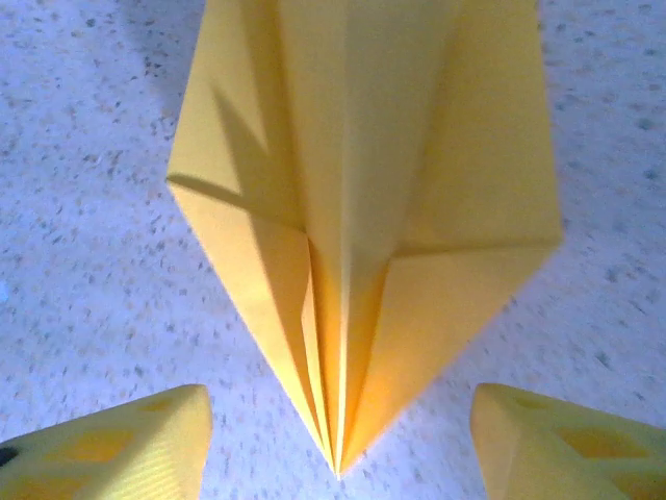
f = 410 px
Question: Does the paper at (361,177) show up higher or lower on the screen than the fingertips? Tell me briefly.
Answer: The paper at (361,177) is higher in the picture.

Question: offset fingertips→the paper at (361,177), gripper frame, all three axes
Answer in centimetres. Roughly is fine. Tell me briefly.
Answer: The move is 1 cm right, 4 cm up and 6 cm forward.

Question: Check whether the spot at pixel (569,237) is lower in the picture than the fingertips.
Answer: No.

